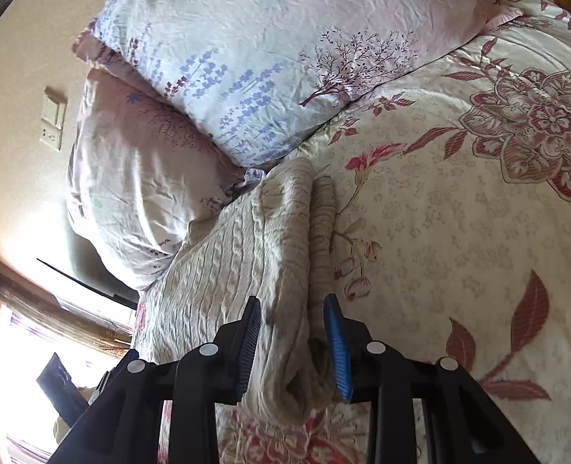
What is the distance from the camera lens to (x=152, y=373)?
0.219 ft

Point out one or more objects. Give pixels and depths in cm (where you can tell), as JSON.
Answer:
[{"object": "bright window", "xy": [20, 359]}, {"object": "wall switch", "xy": [53, 120]}, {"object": "sweater", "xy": [253, 252], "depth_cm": 19.4}]

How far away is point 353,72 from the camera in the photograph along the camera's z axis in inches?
8.28

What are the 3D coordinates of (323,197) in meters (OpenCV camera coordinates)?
(0.034, -0.030, 0.214)

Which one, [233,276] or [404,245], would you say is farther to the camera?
[233,276]

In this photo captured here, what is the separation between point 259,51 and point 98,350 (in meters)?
3.455

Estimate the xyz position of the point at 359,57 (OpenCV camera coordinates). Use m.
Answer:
(0.071, -0.174, 0.192)

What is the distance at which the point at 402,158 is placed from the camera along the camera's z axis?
0.586 feet

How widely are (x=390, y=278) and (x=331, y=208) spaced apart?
0.085m

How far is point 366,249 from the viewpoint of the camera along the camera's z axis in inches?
6.75

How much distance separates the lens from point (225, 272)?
21.1cm

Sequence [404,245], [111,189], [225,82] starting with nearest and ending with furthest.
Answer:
[404,245] → [225,82] → [111,189]

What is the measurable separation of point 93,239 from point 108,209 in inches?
8.36

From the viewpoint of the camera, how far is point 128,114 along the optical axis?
10.85 inches

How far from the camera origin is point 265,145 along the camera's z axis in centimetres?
30.4

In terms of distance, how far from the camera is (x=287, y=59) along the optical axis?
19.8 cm

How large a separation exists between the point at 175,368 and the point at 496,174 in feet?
0.652
